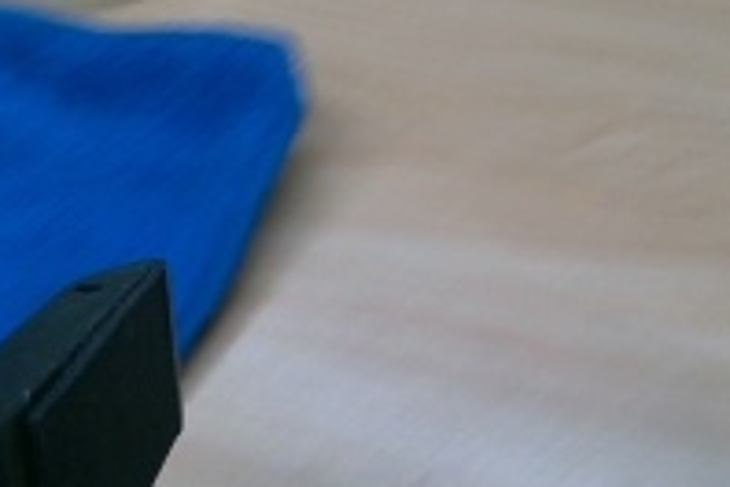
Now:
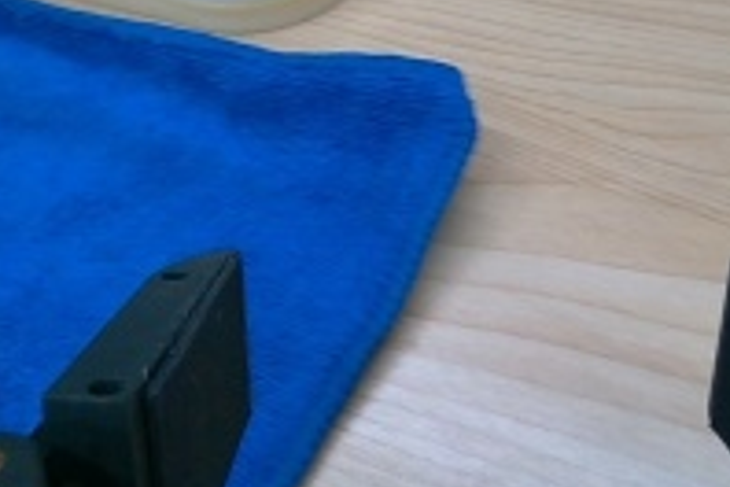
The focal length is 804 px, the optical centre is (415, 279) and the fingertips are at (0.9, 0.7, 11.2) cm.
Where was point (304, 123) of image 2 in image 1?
[125, 103]
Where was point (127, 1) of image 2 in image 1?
out of view
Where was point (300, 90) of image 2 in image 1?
[122, 67]
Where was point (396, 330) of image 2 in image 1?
[224, 314]
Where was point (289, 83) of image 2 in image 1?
[110, 60]
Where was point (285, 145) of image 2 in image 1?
[114, 127]
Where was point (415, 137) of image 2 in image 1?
[239, 116]
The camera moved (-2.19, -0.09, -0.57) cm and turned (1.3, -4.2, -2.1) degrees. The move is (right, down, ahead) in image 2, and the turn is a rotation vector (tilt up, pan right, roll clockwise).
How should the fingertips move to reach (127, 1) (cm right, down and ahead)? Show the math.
Match in image 1: out of view, so can't triangulate
Depth ≈ 24.0 cm
Right of the camera = (x − centre x) × depth / focal length = (127 − 415) × 24.0 / 804 = -8.6 cm
Down from the camera = (y − centre y) × depth / focal length = (1 − 279) × 24.0 / 804 = -8.3 cm
Offset = (right, down, depth) − fingertips = (-8.6, -8.3, 24.0) − (0.9, 0.7, 11.2) = (-9.5, -9.0, 12.8) cm
Would the fingertips close on that exact spot? no
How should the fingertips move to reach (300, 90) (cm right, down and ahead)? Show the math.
Match in image 1: (122, 67)
Lens distortion: small
Without the rotation = (122, 67) rotated by (-1.3, 4.2, 2.1) degrees = (196, 82)
Shift in x = 196 − 300 = -104 px
Pixels from centre = 196 − 415 = -219 px
Depth = (focal length × move right − pixels from centre × move ahead) / shift = (804 × (-2.19) − (-219) × (-0.57)) / (-104) = (-1760.76 − 124.83) / (-104) = -1885.59 / (-104) = 18.1 cm
Right of the camera = (x − centre x) × depth / focal length = (300 − 415) × 18.1 / 804 = -2.6 cm
Down from the camera = (y − centre y) × depth / focal length = (90 − 279) × 18.1 / 804 = -4.3 cm
Offset = (right, down, depth) − fingertips = (-2.6, -4.3, 18.1) − (0.9, 0.7, 11.2) = (-3.5, -5.0, 6.9) cm
Would the fingertips close on that exact spot? no
